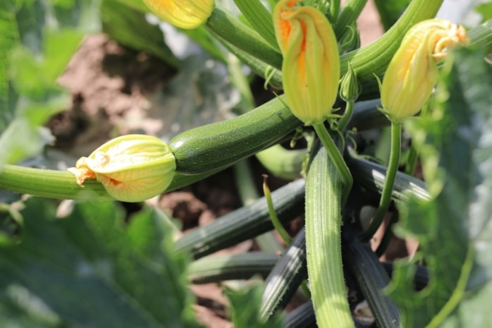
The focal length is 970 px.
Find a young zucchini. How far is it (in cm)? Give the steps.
Position in the image: (232, 138)
Edges: (177, 159), (292, 116)
Size in the image = sqrt((292 - 177)^2 + (159 - 116)^2) = 123 px
Physical size ≈ 10.5 cm
Depth = focal length * physical size / size in the image = 970 * 10.5 / 123 = 82.8 cm
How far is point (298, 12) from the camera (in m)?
0.67
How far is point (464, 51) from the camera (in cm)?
63.4
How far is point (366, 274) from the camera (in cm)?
85.5
